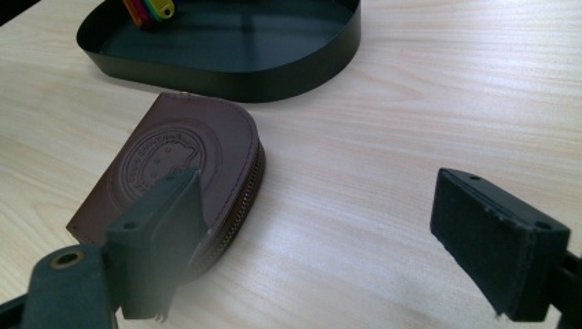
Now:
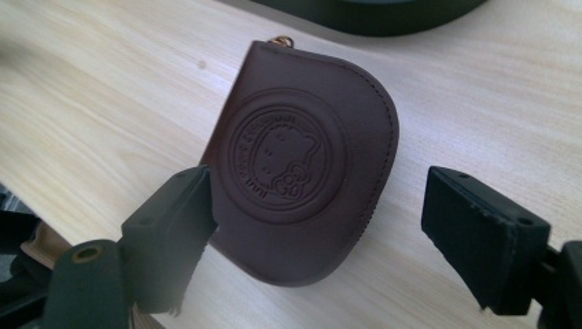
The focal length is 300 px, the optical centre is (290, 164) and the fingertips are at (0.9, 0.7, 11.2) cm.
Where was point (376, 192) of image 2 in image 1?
[241, 180]
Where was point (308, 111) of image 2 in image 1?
[191, 130]
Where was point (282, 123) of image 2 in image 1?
[171, 140]
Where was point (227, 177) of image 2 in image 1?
[118, 185]
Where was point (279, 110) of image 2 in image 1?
[169, 131]
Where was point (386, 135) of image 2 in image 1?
[248, 143]
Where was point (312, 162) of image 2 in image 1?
[190, 164]
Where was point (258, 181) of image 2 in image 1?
[144, 183]
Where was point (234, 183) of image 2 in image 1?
[123, 187]
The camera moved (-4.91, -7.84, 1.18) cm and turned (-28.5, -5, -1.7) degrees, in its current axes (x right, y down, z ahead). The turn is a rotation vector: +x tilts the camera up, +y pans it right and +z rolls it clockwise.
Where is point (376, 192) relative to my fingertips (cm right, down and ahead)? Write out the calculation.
Match in image 1: (241, 180)
Lens distortion: small
With the camera's turn undone = (241, 180) rotated by (28.5, 5, 1.7) degrees = (266, 21)
Shift in y = 21 − 192 = -171 px
Pixels from centre = 21 − 164 = -143 px
Depth = (focal length × move down − pixels from centre × move ahead) / shift = (300 × (-7.84) − (-143) × 1.18) / (-171) = (-2352 − (-168.74)) / (-171) = -2183.26 / (-171) = 12.8 cm
Right of the camera = (x − centre x) × depth / focal length = (376 − 290) × 12.8 / 300 = 3.7 cm
Down from the camera = (y − centre y) × depth / focal length = (192 − 164) × 12.8 / 300 = 1.2 cm
From the fingertips = (right, down, depth) − fingertips = (3.7, 1.2, 12.8) − (0.9, 0.7, 11.2) = (2.8, 0.5, 1.6) cm
Would closing now pinch that exact spot? maybe
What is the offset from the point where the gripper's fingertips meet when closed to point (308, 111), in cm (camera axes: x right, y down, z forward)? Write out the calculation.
Match in image 1: (191, 130)
Lens distortion: small
With the camera's turn undone = (191, 130) rotated by (28.5, 5, 1.7) degrees = (206, -46)
Shift in y = -46 − 111 = -157 px
Pixels from centre = -46 − 164 = -210 px
Depth = (focal length × move down − pixels from centre × move ahead) / shift = (300 × (-7.84) − (-210) × 1.18) / (-157) = (-2352 − (-247.8)) / (-157) = -2104.2 / (-157) = 13.4 cm
Right of the camera = (x − centre x) × depth / focal length = (308 − 290) × 13.4 / 300 = 0.8 cm
Down from the camera = (y − centre y) × depth / focal length = (111 − 164) × 13.4 / 300 = -2.4 cm
From the fingertips = (right, down, depth) − fingertips = (0.8, -2.4, 13.4) − (0.9, 0.7, 11.2) = (-0.1, -3.1, 2.2) cm
Would closing now pinch that exact spot? no
